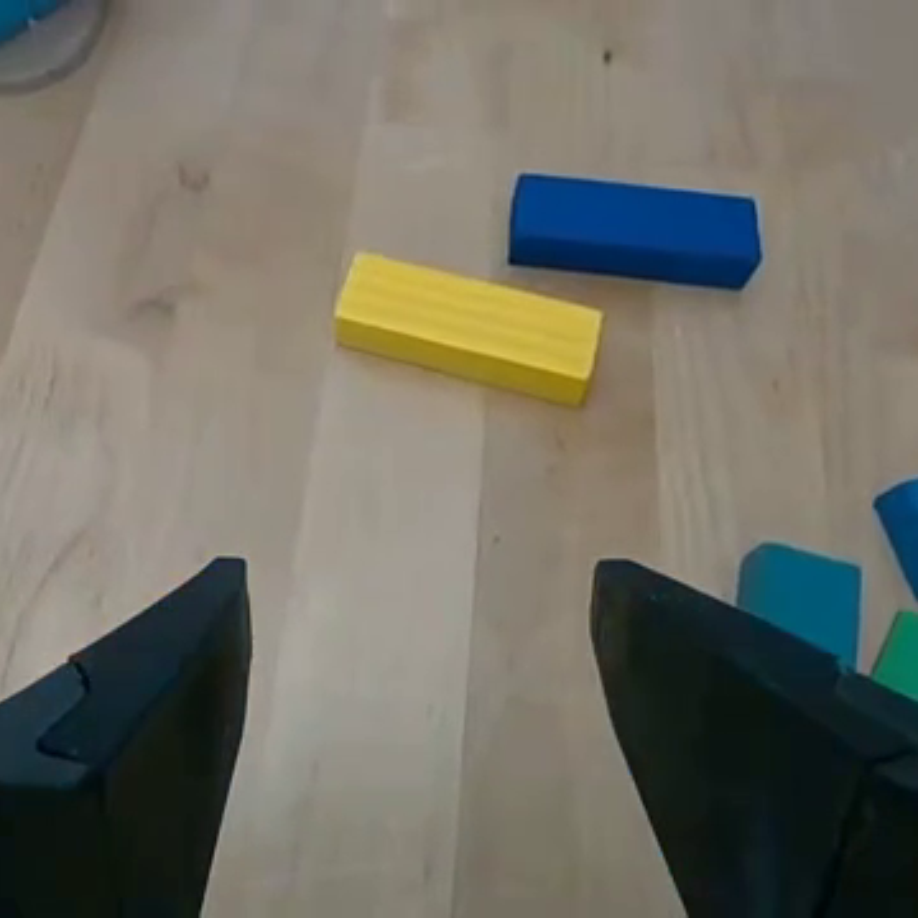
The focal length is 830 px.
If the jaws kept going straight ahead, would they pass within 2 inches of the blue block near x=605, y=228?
No.
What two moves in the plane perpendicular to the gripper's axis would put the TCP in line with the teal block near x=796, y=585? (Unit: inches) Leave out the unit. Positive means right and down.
[3.8, 1.5]
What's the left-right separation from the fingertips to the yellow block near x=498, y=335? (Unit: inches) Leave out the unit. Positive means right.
1.2
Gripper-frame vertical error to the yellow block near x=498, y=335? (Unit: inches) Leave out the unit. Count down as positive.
-0.5
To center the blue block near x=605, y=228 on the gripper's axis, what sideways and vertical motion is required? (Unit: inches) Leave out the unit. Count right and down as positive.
[2.5, -1.5]
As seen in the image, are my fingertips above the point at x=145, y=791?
Yes.
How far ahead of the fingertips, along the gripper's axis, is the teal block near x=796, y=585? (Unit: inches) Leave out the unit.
3.2
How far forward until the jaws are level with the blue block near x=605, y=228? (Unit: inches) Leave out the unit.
6.1
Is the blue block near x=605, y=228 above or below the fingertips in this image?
Above.
